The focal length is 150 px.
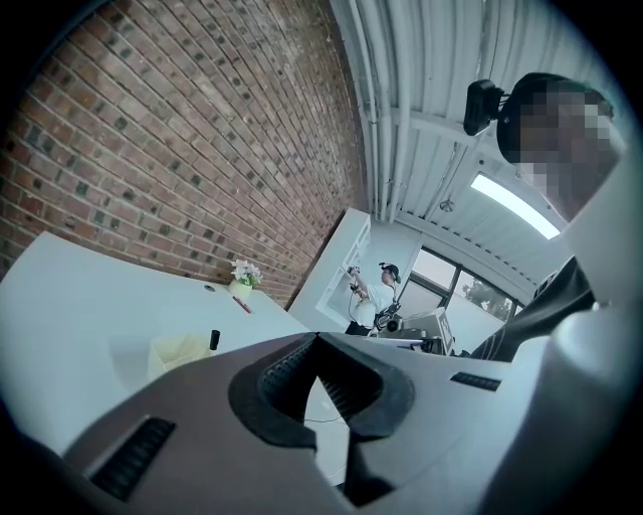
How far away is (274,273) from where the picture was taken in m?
1.184

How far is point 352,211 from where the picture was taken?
1665 millimetres

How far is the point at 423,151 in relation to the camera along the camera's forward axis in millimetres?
1416

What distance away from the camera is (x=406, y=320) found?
7.97 inches

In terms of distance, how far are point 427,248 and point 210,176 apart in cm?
339.7

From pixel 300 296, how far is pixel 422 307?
2.381m

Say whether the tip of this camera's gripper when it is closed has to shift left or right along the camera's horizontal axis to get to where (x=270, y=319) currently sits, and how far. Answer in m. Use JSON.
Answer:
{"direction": "left", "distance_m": 0.271}

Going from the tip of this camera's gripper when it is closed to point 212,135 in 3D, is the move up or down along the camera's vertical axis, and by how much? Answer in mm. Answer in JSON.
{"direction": "up", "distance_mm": 531}

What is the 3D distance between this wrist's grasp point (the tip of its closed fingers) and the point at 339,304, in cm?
234.3

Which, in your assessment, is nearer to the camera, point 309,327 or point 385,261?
point 309,327

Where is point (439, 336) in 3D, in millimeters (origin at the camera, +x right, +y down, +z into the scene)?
(151, 101, 151)

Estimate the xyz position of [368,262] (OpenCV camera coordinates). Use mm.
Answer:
(842, 87, 2617)

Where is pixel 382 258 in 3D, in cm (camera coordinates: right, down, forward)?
(110.0, 1.6, 259.6)

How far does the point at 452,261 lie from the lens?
254.0cm

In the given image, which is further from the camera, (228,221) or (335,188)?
(335,188)

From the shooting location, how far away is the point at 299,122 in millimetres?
707

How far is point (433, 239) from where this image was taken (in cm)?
255.8

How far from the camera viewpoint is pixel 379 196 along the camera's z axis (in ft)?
7.100

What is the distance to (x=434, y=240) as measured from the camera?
2557mm

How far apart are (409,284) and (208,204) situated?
3.082m

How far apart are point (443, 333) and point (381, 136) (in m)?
1.768

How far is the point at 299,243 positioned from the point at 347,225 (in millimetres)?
614

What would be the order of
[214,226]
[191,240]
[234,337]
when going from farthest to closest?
[214,226] → [191,240] → [234,337]

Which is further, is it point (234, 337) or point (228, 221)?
point (228, 221)

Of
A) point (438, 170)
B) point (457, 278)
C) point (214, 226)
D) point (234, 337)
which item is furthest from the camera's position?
point (457, 278)

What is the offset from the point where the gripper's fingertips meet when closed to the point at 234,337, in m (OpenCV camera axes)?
(-0.308, 0.227, 0.341)

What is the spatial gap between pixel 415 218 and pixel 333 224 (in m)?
1.969
